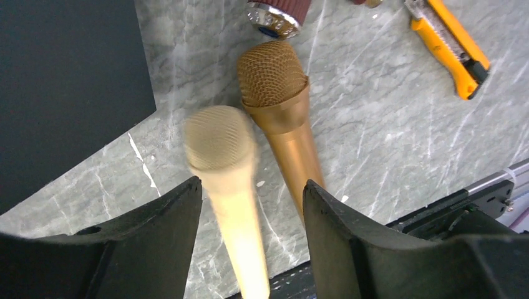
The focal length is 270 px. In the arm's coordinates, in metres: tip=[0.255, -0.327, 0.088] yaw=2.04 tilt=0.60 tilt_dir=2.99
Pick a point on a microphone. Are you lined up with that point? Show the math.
Microphone: pixel (221, 146)
Going straight down, the gripper lands at: (237, 161)
Gap right in the image: about -0.010 m
Gap up in the image: about 0.009 m
Image right, in the arm's axes = (cos(yaw), sin(yaw)) = (cos(2.04), sin(2.04)) = (-0.452, 0.892)
Image up, in the arm's axes = (-sin(yaw), cos(yaw)) = (-0.892, -0.452)
Move = gap right * image right + gap up * image up = -0.010 * (-0.452, 0.892) + 0.009 * (-0.892, -0.452) = (-0.004, -0.013) m
Goal = tip + move = (0.255, -0.327) + (-0.004, -0.013) = (0.251, -0.340) m
Length of the move = sqrt((-0.004)^2 + (-0.013)^2) = 0.014 m
Lined up (within 0.02 m)? 0.014 < 0.02, so yes
